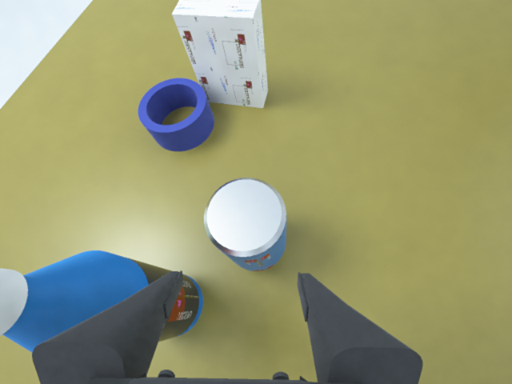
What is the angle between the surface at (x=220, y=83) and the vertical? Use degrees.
0

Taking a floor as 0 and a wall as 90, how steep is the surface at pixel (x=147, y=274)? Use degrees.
90

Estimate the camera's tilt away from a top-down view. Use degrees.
24

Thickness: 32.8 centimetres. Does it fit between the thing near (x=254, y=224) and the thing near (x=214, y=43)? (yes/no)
No.

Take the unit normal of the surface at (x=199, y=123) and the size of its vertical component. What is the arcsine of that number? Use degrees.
1

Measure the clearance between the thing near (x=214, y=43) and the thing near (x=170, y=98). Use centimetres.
0.6

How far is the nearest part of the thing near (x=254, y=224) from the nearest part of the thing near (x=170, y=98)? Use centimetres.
13.8

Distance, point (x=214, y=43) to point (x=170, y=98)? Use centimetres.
12.4

